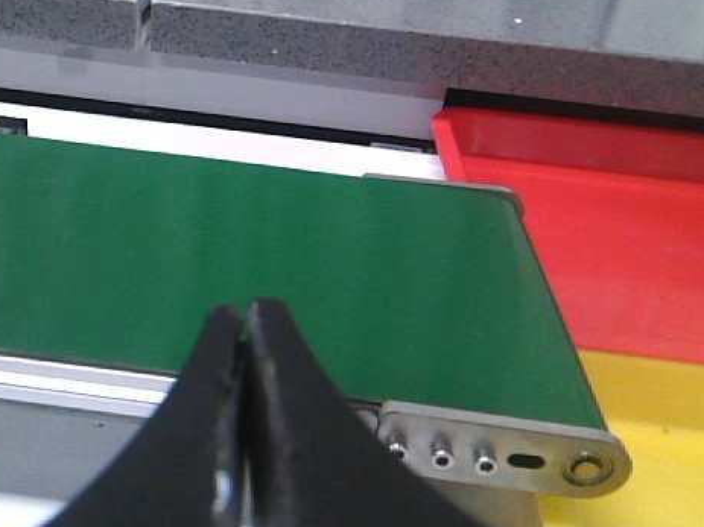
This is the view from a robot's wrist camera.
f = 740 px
**Is the yellow tray at pixel (669, 409) located right of the jaws in this frame? Reply YES or NO.**
YES.

**If the gripper moves 10 in straight forward, do its fingertips overshoot the position level with the yellow tray at pixel (669, 409)? Reply YES or NO.**
YES.

